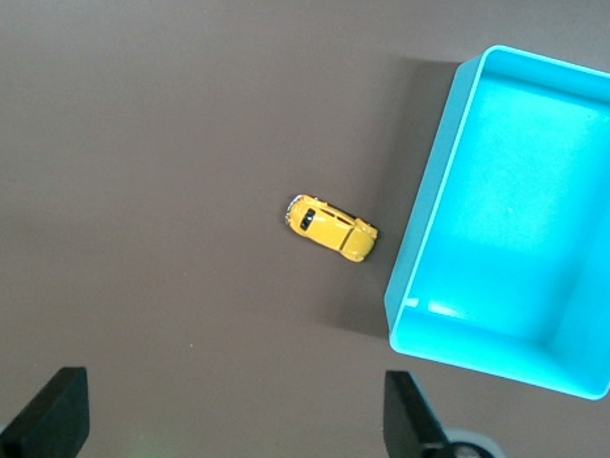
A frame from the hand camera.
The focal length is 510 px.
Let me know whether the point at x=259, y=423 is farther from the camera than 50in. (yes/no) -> no
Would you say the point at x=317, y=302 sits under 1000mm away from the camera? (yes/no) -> yes
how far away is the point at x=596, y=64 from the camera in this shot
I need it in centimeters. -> I'd say 57.1cm.
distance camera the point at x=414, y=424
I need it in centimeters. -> Maybe 12.2cm.
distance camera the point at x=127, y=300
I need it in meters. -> 0.634m or so.
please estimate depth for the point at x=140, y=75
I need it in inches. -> Roughly 22.1in from the viewpoint.
